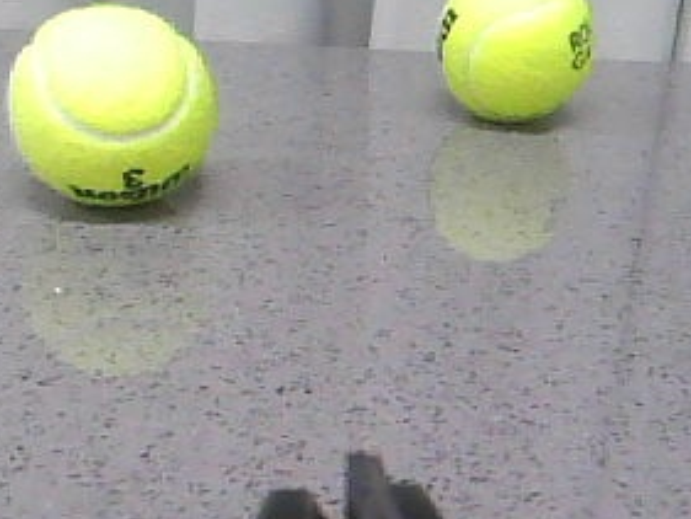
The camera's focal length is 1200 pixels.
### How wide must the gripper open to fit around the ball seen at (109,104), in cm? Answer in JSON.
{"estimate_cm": 6.7}

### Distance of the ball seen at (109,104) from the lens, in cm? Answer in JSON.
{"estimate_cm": 37.5}

